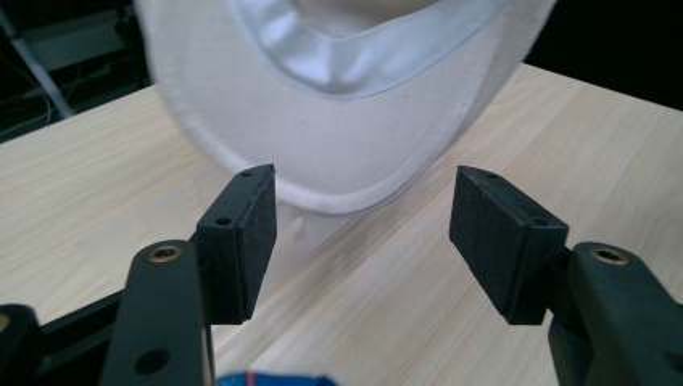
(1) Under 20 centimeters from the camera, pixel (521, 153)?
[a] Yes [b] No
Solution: b
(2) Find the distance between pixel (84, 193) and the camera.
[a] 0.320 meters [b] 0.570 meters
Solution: a
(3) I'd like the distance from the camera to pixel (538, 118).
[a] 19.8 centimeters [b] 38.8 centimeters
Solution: b
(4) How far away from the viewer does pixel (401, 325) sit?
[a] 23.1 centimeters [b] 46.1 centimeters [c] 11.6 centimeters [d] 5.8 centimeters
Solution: a
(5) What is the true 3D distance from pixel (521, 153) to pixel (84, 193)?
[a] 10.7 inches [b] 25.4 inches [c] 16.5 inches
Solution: c
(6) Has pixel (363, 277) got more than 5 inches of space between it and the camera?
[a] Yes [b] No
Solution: a
